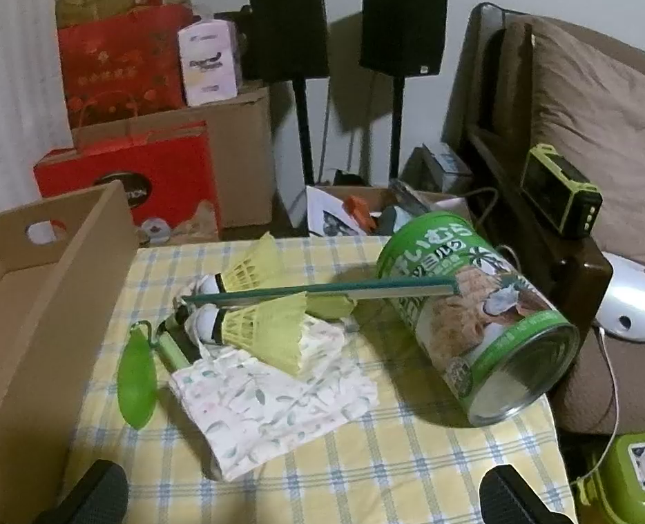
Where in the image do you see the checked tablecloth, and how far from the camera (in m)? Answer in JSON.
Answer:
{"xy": [315, 505], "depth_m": 0.233}

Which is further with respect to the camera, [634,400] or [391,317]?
[634,400]

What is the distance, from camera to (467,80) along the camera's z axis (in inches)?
42.23

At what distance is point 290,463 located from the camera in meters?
0.259

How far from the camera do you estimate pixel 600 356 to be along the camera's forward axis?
569 mm

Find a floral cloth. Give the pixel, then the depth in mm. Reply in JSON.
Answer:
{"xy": [267, 404], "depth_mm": 255}

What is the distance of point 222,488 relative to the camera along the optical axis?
0.789ft

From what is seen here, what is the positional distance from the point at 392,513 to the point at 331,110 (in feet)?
3.484

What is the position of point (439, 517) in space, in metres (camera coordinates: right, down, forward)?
(0.077, 0.157, 0.225)

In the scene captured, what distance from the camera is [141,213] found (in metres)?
0.708

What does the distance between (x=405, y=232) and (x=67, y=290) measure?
0.886 feet

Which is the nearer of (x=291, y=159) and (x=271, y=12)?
(x=271, y=12)

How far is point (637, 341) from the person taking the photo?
0.591 m

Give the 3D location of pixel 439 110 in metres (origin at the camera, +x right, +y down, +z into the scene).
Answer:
(0.329, -0.440, 1.126)

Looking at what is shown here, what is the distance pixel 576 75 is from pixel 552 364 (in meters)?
0.812

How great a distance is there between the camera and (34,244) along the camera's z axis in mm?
441

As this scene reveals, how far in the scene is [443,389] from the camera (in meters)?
0.312

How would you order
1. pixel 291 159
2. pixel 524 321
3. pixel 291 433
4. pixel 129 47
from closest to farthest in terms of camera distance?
pixel 524 321 < pixel 291 433 < pixel 129 47 < pixel 291 159

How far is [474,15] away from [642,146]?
1.772ft

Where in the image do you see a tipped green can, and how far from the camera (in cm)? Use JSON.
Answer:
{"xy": [481, 332], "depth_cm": 24.9}
